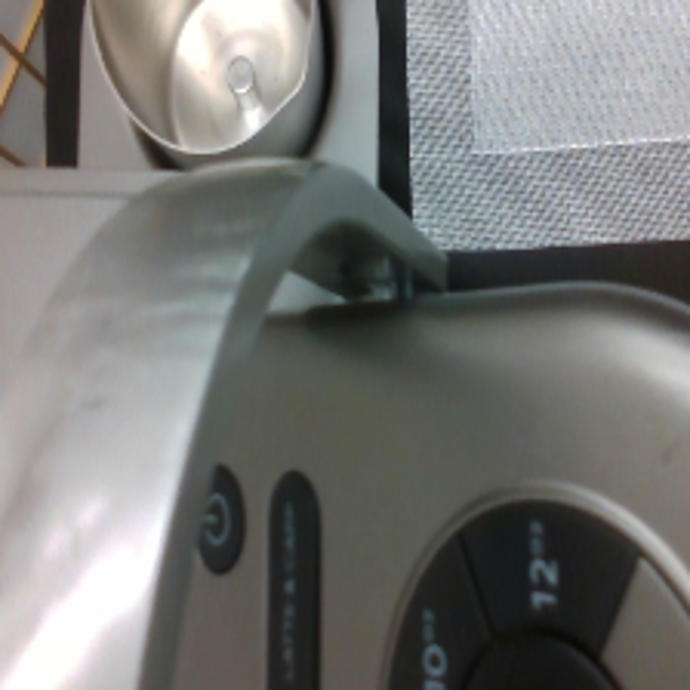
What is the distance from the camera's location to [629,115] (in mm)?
481

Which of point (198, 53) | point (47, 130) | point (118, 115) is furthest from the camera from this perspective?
point (47, 130)

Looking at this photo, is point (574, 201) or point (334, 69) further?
point (574, 201)

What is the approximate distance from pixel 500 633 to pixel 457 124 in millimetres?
361

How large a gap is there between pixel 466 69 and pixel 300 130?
18.3cm

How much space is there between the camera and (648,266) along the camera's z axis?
0.474 metres

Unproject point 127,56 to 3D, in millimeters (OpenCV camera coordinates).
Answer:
(-102, -86, 341)

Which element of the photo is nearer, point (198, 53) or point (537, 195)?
point (198, 53)

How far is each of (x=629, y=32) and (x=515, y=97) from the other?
76 millimetres

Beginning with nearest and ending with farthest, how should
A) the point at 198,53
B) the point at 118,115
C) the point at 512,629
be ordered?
the point at 512,629, the point at 118,115, the point at 198,53

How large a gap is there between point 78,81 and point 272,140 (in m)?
0.210

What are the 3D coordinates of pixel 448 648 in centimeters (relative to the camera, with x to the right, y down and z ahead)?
(1.9, 4.1, 15.4)

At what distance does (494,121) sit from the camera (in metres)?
0.484

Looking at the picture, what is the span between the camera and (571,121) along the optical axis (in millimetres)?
482

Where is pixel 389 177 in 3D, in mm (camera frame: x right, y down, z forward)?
(21, -72, 483)

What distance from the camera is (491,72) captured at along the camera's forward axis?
0.486 meters

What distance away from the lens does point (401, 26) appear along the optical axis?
48.9 centimetres

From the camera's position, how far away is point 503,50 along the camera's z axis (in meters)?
0.487

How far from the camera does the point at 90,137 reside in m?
0.352

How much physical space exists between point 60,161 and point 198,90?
0.128 meters

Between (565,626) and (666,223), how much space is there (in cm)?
37.3

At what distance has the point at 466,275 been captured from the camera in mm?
478

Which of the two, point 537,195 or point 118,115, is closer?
point 118,115
